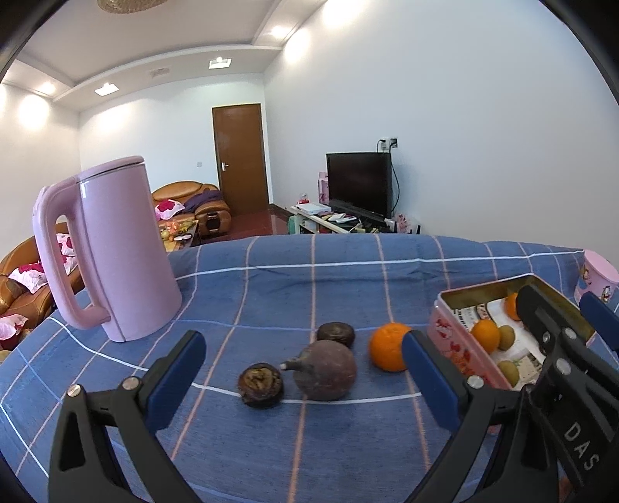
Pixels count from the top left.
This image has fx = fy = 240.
the spot at x=363, y=207 compared to the spot at x=210, y=140, nearer ... the spot at x=363, y=207
nearer to lens (the spot at x=388, y=144 / the spot at x=191, y=176) ... the spot at x=388, y=144
the spot at x=278, y=158 range from camera ... 3.53m
viewer distance to the spot at x=151, y=132 ... 2.97m
distance camera to the spot at x=187, y=105 ... 3.08m
